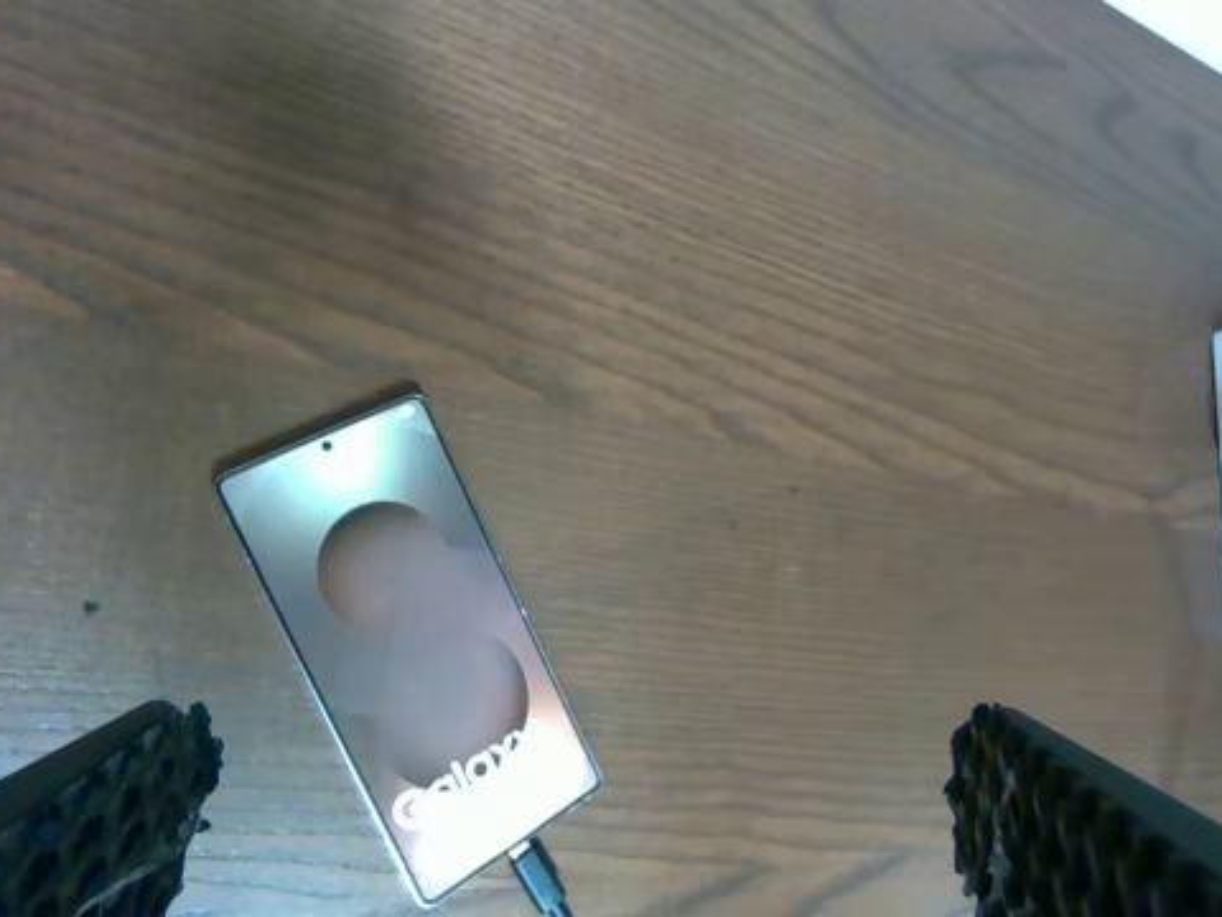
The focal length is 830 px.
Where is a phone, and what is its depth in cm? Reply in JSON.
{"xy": [428, 673], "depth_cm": 29.3}
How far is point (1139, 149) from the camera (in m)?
0.559
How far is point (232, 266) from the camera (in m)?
0.286
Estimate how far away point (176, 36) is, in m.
0.286
